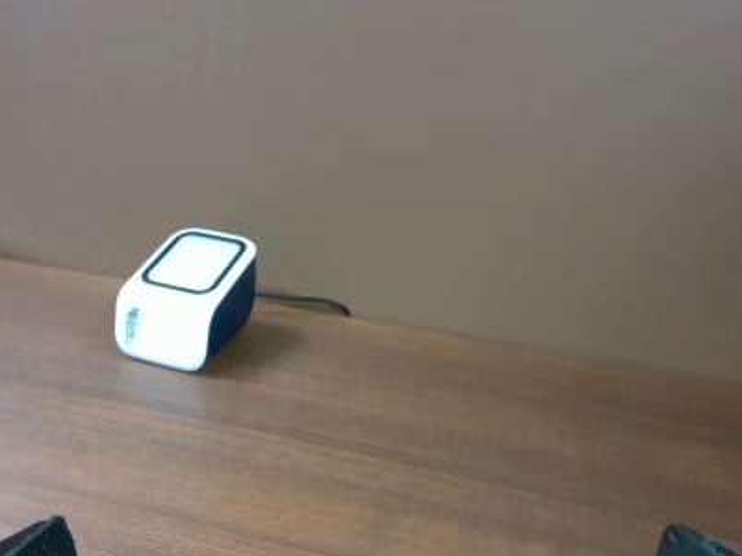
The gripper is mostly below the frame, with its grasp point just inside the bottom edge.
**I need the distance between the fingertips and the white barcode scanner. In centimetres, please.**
43.1

